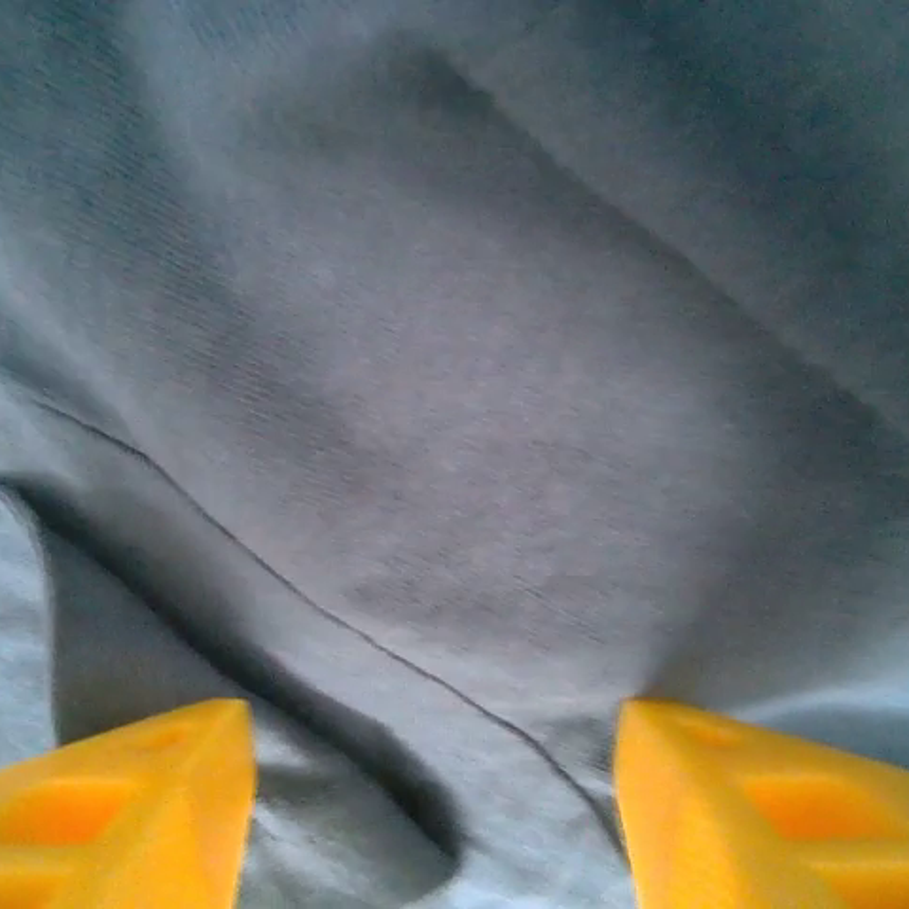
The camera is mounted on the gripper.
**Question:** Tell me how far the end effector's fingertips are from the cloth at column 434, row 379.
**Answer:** about 0.046 meters

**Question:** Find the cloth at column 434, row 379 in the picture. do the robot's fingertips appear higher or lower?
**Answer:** lower

